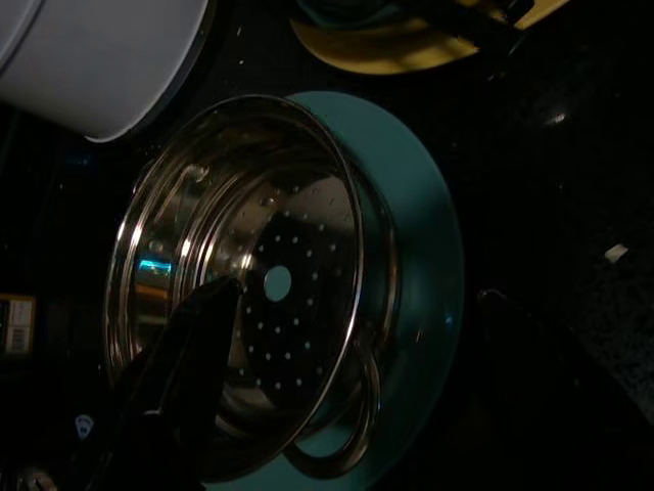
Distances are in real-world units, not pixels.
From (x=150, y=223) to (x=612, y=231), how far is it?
9.30 inches

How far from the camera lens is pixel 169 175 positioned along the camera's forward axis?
0.242 metres

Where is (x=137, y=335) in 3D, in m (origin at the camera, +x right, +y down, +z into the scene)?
(-0.114, 0.056, 0.243)

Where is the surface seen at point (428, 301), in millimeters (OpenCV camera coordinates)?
(42, 25, 173)

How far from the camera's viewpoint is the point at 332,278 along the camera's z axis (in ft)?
0.702

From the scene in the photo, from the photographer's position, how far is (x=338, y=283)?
211 mm

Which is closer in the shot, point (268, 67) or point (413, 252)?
point (413, 252)

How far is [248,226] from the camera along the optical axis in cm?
25.2

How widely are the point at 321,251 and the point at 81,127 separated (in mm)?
291

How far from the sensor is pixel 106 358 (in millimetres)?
237

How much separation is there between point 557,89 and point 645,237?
0.071 m

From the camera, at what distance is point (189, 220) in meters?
0.254

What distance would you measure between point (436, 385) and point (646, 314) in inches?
3.07

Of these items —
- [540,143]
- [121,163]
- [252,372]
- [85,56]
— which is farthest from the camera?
[121,163]

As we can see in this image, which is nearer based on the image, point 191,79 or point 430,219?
point 430,219

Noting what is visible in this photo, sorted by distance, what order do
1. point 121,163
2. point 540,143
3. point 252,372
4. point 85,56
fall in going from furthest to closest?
point 121,163
point 85,56
point 252,372
point 540,143

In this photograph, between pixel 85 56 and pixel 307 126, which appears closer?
pixel 307 126

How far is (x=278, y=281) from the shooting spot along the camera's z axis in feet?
0.775

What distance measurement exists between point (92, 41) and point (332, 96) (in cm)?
20.0

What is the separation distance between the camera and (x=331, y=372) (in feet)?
0.318

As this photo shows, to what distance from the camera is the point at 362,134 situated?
0.204m

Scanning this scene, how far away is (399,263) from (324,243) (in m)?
0.052

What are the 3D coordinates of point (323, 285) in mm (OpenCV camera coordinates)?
(-3, 23, 217)
